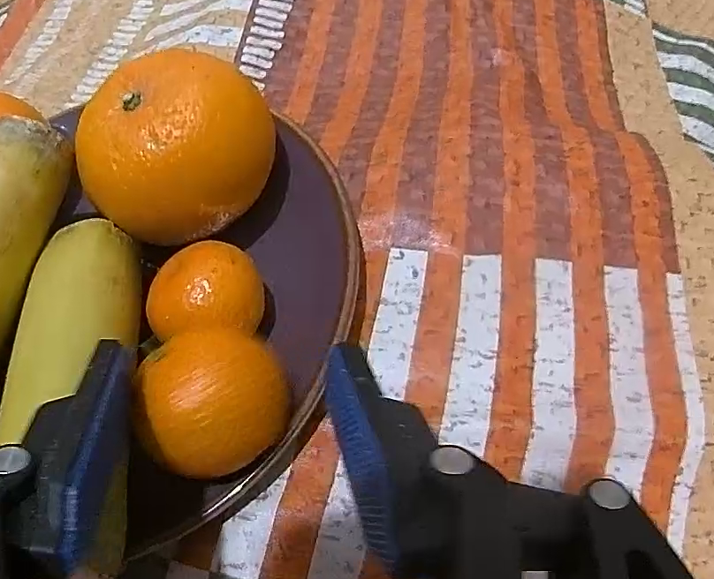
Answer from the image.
Prompt: I'm trying to figure out if point (569, 209) or point (186, 364) is closer to the camera. Which?
A. point (569, 209)
B. point (186, 364)
Response: B

Prompt: Which one is deeper in the image, point (486, 107) or point (112, 343)?
A. point (486, 107)
B. point (112, 343)
Response: A

Prompt: I'm wondering how far point (569, 209) is from point (577, 259).
A. 1.9 cm
B. 0.9 cm
Response: A

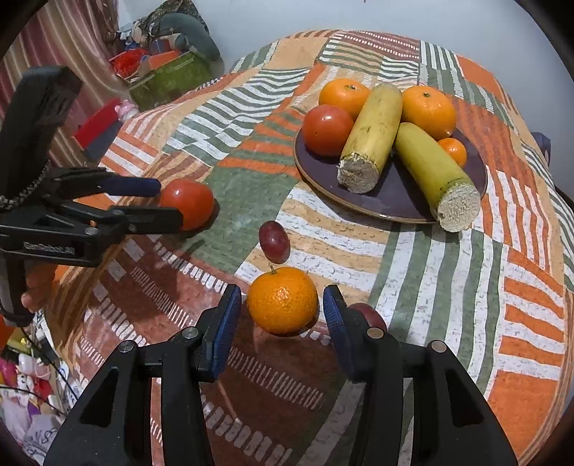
Prompt: I'm trying to figure out if point (221, 107) or point (260, 162) is closer to the camera. Which?
A. point (260, 162)
B. point (221, 107)
Response: A

Prompt: Which one is deeper in the image, point (148, 147) or point (444, 310)?
A. point (148, 147)
B. point (444, 310)
Response: A

Prompt: I'm wondering how far point (458, 293) is from point (311, 355).
A. 21.5 cm
B. 45.2 cm
C. 10.2 cm
Response: C

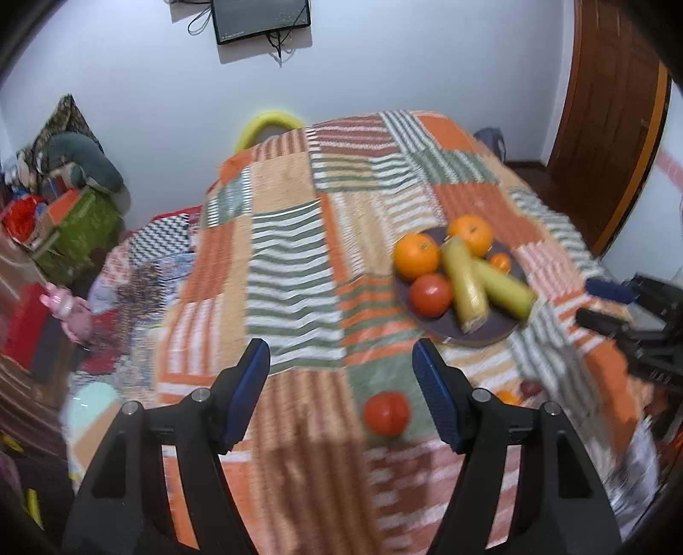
Prompt: I'm trying to figure out if point (154, 440) or point (449, 113) is closer to the camera. Which?
A. point (154, 440)
B. point (449, 113)
Response: A

Prompt: Which one is deeper in the image, point (196, 95) or point (507, 375)?
A. point (196, 95)
B. point (507, 375)
Response: A

Prompt: I'm wondering how far point (432, 78) is from point (507, 375).
A. 67.1 cm
B. 143.5 cm
Response: B

